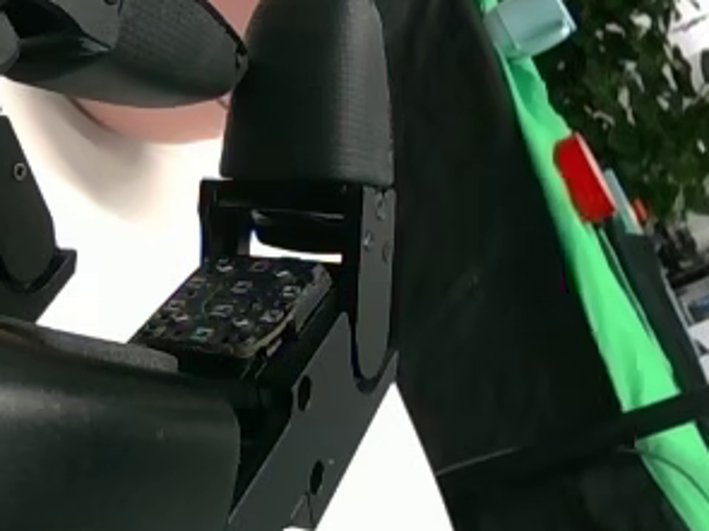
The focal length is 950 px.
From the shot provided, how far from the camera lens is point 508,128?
1.01 metres

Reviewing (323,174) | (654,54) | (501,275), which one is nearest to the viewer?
(323,174)

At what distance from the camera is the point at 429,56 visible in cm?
110.0

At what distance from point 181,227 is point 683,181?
3311 mm

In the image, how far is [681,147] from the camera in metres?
3.46

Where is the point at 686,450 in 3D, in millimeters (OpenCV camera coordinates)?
(301, 167, 916)

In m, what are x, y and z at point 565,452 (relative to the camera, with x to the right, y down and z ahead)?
(0.170, 0.151, 0.807)

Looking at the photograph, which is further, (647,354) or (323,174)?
(647,354)

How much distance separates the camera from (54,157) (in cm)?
34.6

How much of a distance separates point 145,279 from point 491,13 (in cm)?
86.1

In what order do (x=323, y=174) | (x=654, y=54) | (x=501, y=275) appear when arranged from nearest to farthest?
(x=323, y=174) < (x=501, y=275) < (x=654, y=54)

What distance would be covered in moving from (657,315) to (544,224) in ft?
1.09

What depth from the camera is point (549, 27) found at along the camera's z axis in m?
1.10

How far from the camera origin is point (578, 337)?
0.88 meters

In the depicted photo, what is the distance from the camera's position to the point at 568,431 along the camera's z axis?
0.86 meters

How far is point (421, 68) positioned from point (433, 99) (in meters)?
0.05

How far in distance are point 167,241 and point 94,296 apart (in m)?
0.08

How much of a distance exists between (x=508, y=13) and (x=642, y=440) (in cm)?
53.1

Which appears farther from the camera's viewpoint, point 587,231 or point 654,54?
point 654,54

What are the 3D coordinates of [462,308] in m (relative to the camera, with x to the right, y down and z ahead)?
(0.102, 0.040, 0.937)

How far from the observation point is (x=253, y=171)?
13.8 centimetres

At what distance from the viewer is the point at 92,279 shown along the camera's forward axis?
12.99 inches
